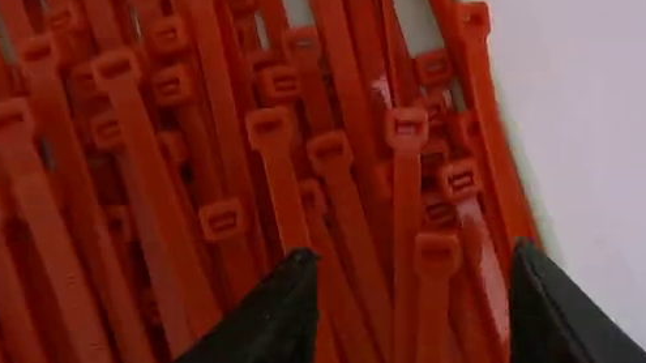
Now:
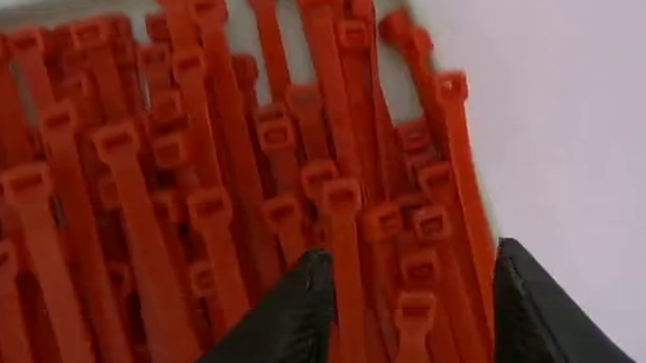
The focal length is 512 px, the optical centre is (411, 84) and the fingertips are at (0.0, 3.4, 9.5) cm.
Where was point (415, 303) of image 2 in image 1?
[434, 247]
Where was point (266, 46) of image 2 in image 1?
out of view
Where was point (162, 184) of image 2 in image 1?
[164, 121]
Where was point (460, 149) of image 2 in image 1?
[482, 87]
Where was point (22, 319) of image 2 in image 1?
[14, 268]
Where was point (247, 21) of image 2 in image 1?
out of view
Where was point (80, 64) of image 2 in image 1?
out of view
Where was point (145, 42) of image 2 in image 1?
out of view
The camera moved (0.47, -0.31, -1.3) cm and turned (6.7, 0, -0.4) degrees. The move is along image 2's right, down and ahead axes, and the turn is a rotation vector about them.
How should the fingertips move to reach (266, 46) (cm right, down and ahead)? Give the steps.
Same point in image 1: out of view, so can't triangulate
Estimated depth ≈ 14.3 cm
Right of the camera = (x − centre x) × depth ÷ focal length = (266 − 411) × 14.3 ÷ 512 = -4.0 cm
Down from the camera = (y − centre y) × depth ÷ focal length = (46 − 84) × 14.3 ÷ 512 = -1.1 cm
From the fingertips = (right, down, depth) − fingertips = (-4.0, -1.1, 14.3) − (0.0, 3.4, 9.5) = (-4.0, -4.5, 4.8) cm
Between the fingers? no
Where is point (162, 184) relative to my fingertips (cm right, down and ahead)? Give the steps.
Same point in image 1: (164, 121)
Lens distortion: small
Without the rotation = (164, 121) rotated by (-6.7, 0, 0.4) degrees = (160, 180)
Disparity in y = 180 − 184 = -4 px, too small to triangulate
Estimated depth ≈ 12.3 cm
Right of the camera = (x − centre x) × depth ÷ focal length = (162 − 411) × 12.3 ÷ 512 = -6.0 cm
Down from the camera = (y − centre y) × depth ÷ focal length = (184 − 84) × 12.3 ÷ 512 = 2.4 cm
From the fingertips = (right, down, depth) − fingertips = (-6.0, 2.4, 12.3) − (0.0, 3.4, 9.5) = (-6.0, -1.0, 2.8) cm
Between the fingers? no
